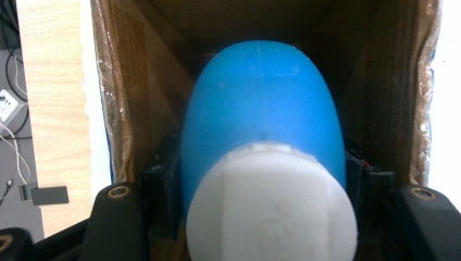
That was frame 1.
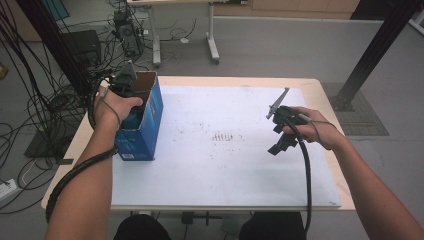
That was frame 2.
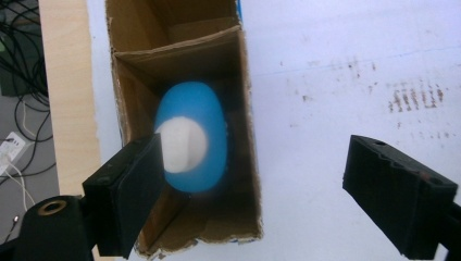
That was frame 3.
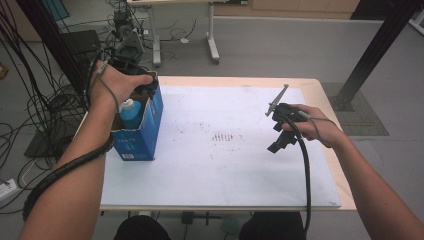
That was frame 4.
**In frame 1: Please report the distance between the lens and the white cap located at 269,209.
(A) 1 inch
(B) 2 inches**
B

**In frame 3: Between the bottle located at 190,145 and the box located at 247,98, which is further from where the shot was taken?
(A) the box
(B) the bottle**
A

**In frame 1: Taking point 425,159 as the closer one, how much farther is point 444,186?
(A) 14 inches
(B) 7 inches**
B

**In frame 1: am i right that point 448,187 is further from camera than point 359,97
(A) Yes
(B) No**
A

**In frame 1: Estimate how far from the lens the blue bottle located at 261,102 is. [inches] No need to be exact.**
3 inches

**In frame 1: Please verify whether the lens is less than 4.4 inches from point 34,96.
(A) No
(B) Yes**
A

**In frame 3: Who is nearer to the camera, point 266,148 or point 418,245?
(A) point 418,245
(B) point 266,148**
A

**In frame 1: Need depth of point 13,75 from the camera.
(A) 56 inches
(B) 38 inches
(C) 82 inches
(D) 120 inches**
B

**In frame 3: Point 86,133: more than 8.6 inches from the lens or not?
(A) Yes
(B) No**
A

